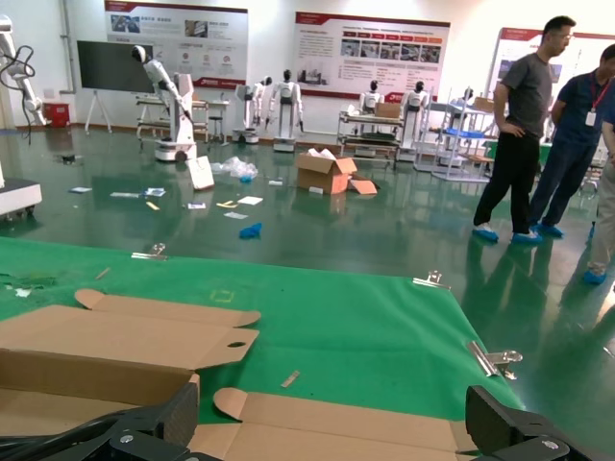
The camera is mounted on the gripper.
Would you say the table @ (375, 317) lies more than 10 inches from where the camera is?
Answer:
Yep
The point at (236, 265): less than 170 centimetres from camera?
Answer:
Yep
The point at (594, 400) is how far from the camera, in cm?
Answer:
155.4 centimetres
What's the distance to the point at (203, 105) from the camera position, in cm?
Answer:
584.0 centimetres
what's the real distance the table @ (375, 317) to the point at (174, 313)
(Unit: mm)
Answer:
337 millimetres
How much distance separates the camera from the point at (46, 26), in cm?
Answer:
555.3 centimetres
